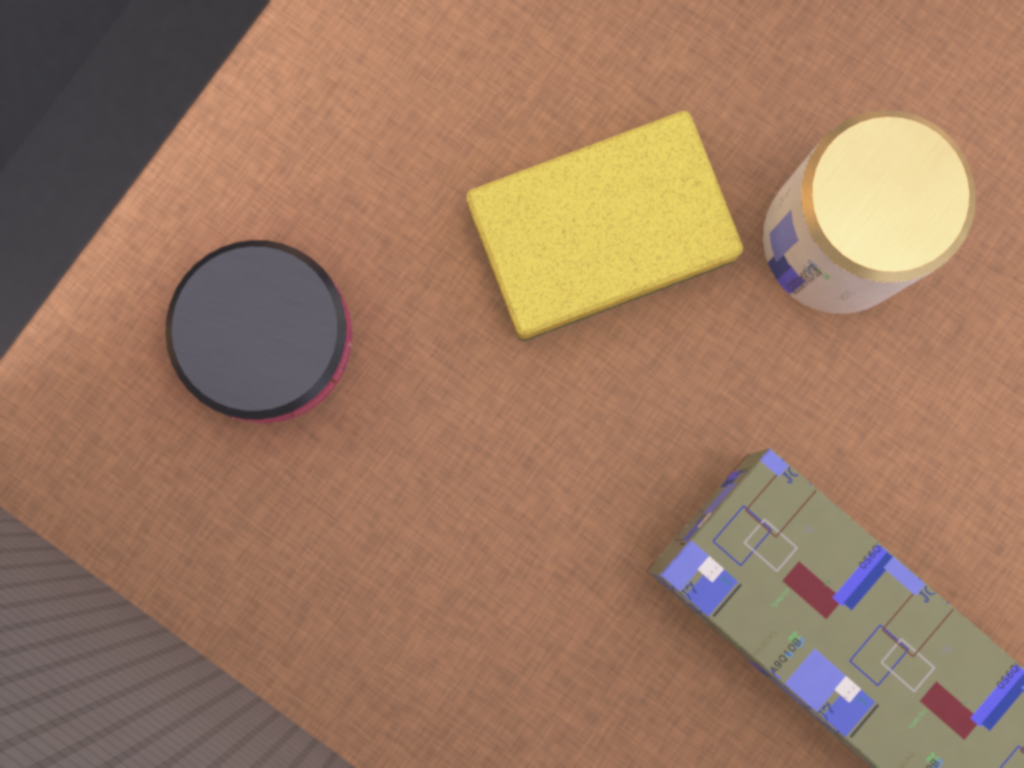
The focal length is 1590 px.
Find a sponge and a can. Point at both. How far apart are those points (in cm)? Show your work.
Sponge: at (604, 225), depth ≈ 75.1 cm
Can: at (258, 331), depth ≈ 73.8 cm
Offset across the image ≈ 17.0 cm
Depth offset = 75.1 − 73.8 = 1.3 cm
Straight-line distance = √(offset across the image² + depth offset²) = √(17.0² + 1.3²) = 17.0 cm
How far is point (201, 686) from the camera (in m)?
0.696
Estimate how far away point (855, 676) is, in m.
0.689
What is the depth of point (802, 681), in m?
0.689
